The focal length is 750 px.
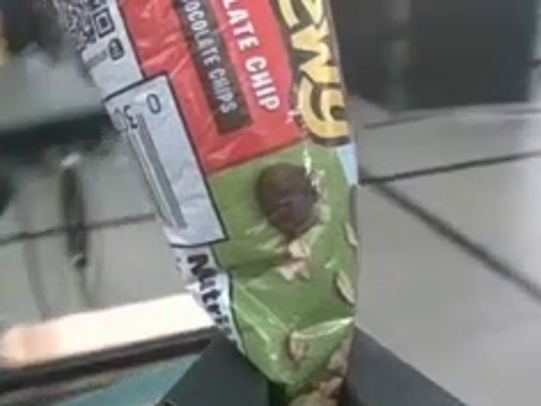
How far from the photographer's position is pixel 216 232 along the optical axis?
0.085m

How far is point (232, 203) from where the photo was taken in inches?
3.33

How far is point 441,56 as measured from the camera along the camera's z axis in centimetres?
423.0

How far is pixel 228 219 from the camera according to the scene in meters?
0.085

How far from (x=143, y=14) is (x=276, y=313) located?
3.7 centimetres

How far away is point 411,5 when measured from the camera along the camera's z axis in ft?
13.343

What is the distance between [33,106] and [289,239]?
45.80 inches

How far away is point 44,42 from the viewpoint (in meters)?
1.478

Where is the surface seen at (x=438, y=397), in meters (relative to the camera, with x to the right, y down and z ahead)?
(0.017, 0.020, 0.078)

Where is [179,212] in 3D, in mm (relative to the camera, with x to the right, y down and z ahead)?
(-11, 1, 86)

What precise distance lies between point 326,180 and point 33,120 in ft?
3.602

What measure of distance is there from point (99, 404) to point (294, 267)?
23.56 inches

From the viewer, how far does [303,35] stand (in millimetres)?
85

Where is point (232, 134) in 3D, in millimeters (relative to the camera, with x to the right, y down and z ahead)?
(-4, -8, 83)

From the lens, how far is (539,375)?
2148 millimetres

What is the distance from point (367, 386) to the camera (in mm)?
81
